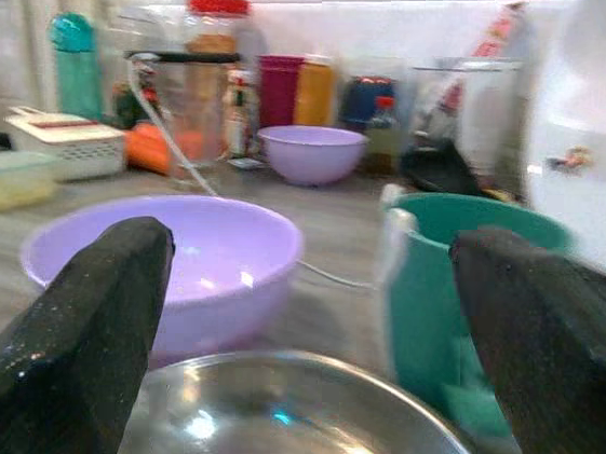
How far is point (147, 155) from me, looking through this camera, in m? It's roughly 0.604 m from the lens.
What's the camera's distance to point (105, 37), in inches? Estimated at 36.7 in.
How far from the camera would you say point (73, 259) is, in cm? Somewhere near 7.1 cm.
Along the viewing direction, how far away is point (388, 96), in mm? I'd estimate 633 mm.
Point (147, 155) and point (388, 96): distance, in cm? Around 35.2 cm, point to point.
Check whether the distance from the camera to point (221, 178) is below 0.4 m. No
